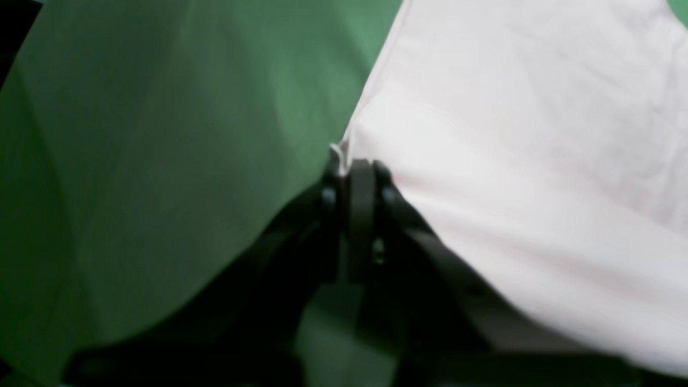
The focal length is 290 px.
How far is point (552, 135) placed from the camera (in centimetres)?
22.5

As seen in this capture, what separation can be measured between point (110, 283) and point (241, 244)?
8.8 centimetres

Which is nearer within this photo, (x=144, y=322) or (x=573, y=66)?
(x=144, y=322)

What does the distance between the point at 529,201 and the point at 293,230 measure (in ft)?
0.653

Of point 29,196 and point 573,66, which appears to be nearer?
point 29,196

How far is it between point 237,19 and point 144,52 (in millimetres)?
68

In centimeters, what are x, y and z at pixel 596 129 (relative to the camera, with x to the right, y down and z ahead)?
(19.5, -5.3, 22.9)

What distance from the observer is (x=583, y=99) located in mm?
230

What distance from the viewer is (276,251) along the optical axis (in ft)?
0.238

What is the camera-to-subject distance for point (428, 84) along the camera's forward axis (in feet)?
0.726

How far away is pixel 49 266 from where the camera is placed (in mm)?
186

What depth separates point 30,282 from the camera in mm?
185

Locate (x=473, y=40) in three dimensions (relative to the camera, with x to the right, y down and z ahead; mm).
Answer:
(96, -121, 225)

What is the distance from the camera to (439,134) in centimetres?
21.3

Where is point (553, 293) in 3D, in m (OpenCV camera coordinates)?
(0.145, 0.069, 0.206)

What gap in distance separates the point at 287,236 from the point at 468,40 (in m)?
0.225

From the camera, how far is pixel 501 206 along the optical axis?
211mm

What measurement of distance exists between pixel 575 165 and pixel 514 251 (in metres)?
0.088

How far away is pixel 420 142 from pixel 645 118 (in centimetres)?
19.4

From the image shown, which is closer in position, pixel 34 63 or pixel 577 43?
pixel 34 63

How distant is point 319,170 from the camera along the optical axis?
208mm
